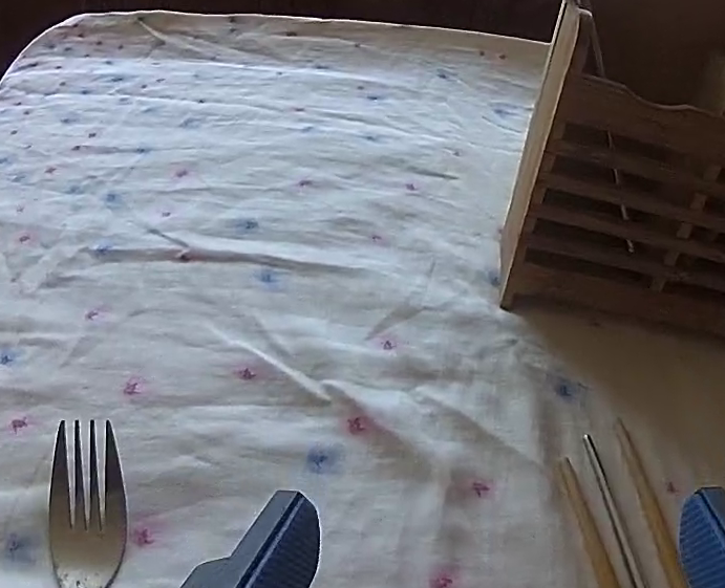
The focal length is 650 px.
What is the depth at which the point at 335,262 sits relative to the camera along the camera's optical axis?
305 millimetres

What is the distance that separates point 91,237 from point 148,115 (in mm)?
137

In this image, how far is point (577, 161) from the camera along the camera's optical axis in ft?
0.81

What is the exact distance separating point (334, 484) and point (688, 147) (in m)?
0.19

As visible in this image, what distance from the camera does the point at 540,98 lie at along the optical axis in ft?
0.91

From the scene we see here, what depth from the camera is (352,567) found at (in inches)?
7.49

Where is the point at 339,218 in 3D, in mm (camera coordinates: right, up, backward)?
(-12, 39, -332)

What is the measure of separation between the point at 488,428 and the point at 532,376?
37mm

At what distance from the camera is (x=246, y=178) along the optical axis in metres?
0.35

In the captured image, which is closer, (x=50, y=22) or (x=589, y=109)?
(x=589, y=109)

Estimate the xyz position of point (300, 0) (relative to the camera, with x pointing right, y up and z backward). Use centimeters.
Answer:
(-14.0, 56.7, -117.1)

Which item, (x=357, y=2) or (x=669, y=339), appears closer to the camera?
(x=669, y=339)

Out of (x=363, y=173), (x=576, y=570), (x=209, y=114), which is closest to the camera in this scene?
(x=576, y=570)

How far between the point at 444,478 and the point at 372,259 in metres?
0.12

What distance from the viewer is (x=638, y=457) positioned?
232mm

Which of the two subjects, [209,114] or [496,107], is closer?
[209,114]

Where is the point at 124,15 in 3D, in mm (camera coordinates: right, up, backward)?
(-218, 242, -507)

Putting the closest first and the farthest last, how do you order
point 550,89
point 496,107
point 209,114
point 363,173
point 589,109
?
point 589,109
point 550,89
point 363,173
point 209,114
point 496,107

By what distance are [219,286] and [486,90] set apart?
0.976ft

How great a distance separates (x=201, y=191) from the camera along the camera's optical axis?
340mm

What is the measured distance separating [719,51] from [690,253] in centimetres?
10.0

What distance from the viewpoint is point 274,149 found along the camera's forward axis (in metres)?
0.38

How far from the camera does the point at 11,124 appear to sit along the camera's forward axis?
386 mm
